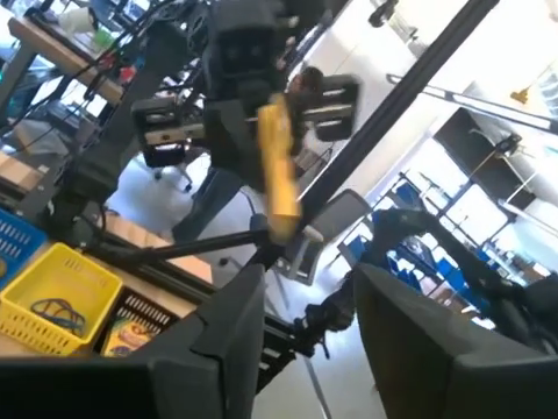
Give me the depth of pixel (443, 190). around 4.72 m
Quick sanity check: pixel (458, 174) more than 9 m out from the camera? no
What's the z-distance of pixel (444, 170) from the camera? around 4.65 m
the depth at pixel (115, 168)? around 0.64 m
Along the viewing direction, how far away is pixel (122, 261)? around 0.72 m
Determine whether pixel (294, 268) is positioned at a distance of less than 2 m from the camera. no
How far do you reckon pixel (443, 190) is from pixel (294, 268)? around 2.98 m
